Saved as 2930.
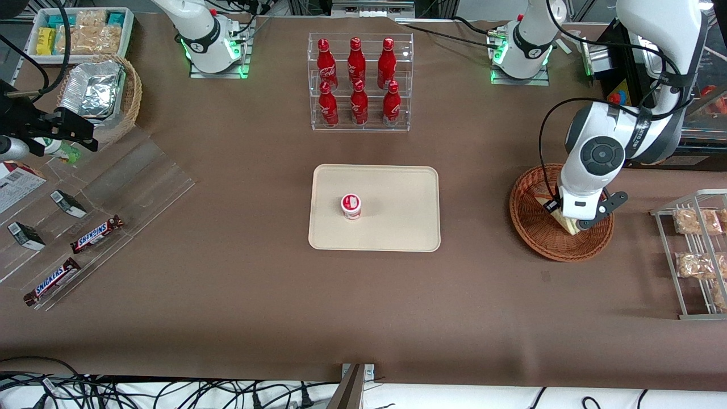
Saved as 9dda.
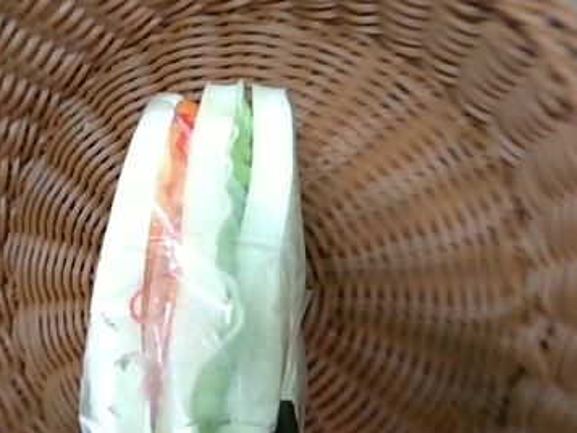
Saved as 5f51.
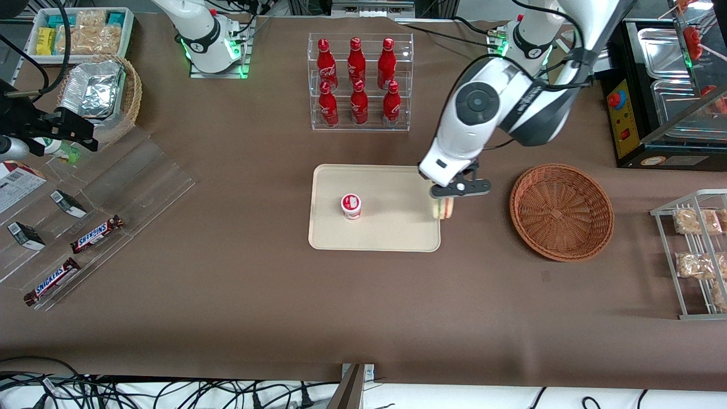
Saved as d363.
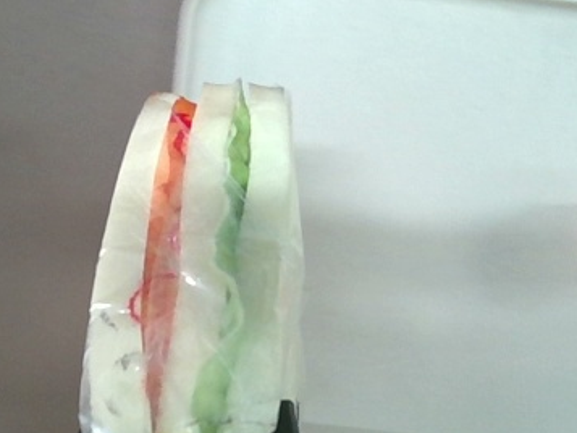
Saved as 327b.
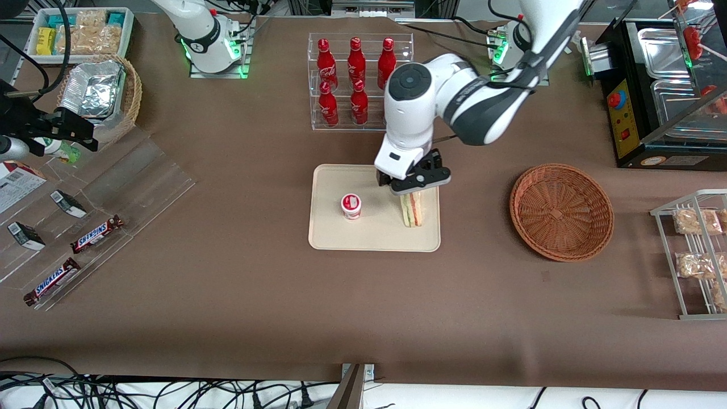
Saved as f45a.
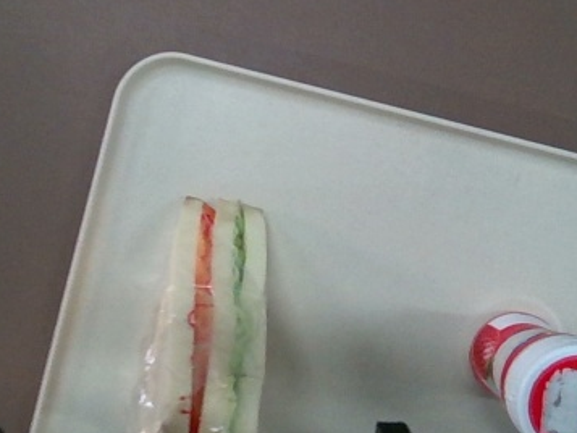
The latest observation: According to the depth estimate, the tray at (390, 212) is 359 mm from the camera.
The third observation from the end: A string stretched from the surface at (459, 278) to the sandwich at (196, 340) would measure 248 mm.
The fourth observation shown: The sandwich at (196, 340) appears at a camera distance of 130 mm.
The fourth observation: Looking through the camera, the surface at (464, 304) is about 355 mm away.
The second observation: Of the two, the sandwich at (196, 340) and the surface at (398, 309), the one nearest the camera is the sandwich at (196, 340).
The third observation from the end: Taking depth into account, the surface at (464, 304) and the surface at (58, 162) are 235 mm apart.
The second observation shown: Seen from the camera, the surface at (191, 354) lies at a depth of 144 mm.
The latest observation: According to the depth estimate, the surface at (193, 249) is 319 mm from the camera.
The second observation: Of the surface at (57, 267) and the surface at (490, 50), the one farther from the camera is the surface at (57, 267).
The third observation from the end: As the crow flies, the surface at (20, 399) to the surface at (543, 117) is 331 mm.
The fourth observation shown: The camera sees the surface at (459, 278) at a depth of 352 mm.
